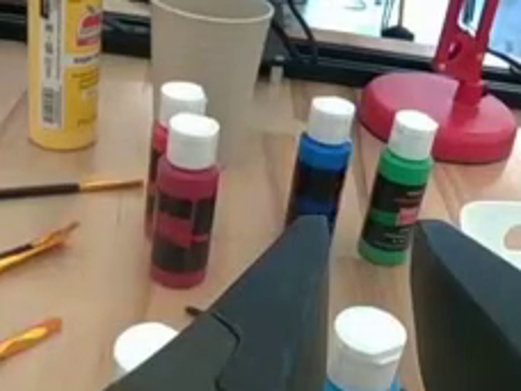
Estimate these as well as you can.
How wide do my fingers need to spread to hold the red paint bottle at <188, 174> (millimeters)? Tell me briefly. roughly 32 millimetres
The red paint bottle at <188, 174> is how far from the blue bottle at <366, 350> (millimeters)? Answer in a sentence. I'd say 170 millimetres.
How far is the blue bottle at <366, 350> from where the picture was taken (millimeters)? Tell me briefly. About 261 millimetres from the camera.
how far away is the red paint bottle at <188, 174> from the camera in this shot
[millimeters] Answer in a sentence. It's roughly 395 millimetres from the lens.
